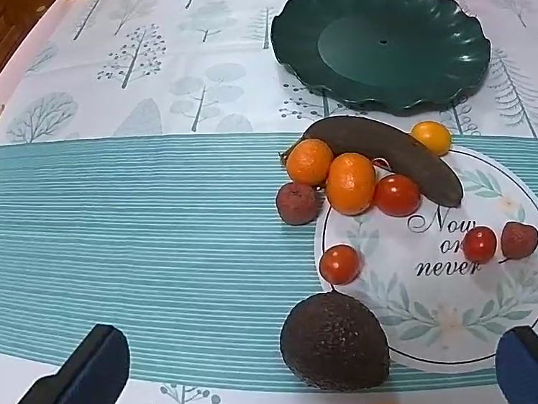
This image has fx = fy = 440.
**Question:** To centre the dark banana @ (386, 155), which direction would be productive to pan, left or right?
**Answer:** right

**Question:** If the camera's view of one object were obstructed by the other after lining them up, which would be doing the obstructing, the avocado @ (334, 351) or the dark banana @ (386, 155)?
**Answer:** the avocado

**Question:** After exchanging the positions of the dark banana @ (386, 155) and the avocado @ (334, 351), would the camera see the avocado @ (334, 351) as the more distant of the two?
**Answer:** yes

